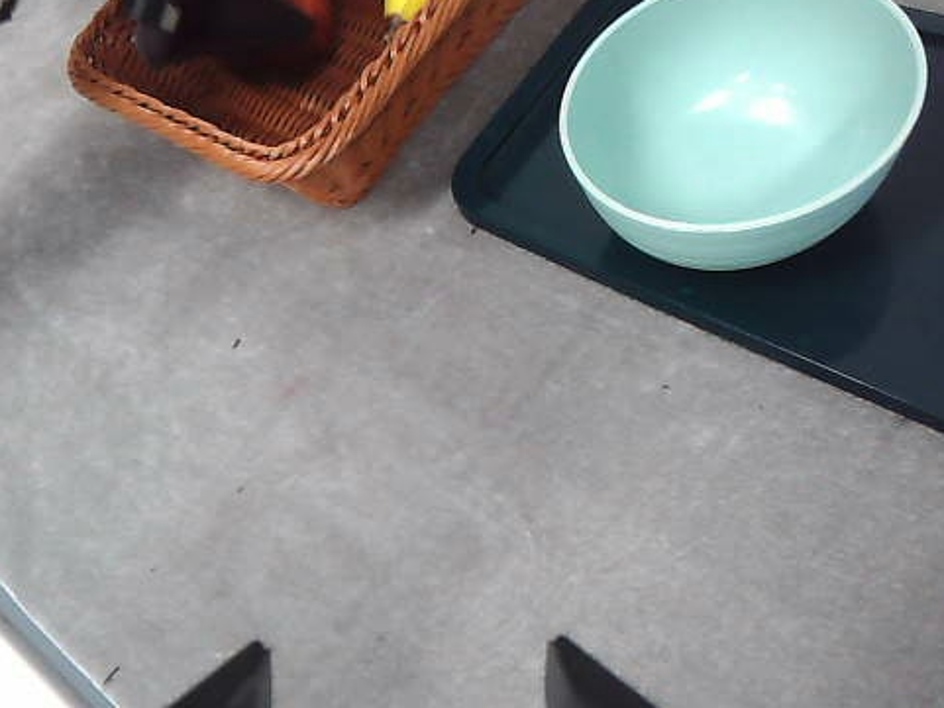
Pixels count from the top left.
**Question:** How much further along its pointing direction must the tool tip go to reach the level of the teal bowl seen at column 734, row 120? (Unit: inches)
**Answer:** Looks like 11 inches.

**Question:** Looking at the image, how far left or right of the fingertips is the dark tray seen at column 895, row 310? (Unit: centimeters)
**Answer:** 18 centimeters to the right to line up with the dark tray seen at column 895, row 310.

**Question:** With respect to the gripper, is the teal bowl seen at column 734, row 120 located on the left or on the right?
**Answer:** Right, that's it.

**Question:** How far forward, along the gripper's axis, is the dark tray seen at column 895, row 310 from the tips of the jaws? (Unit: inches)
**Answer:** Roughly 8 inches ahead of the tips.

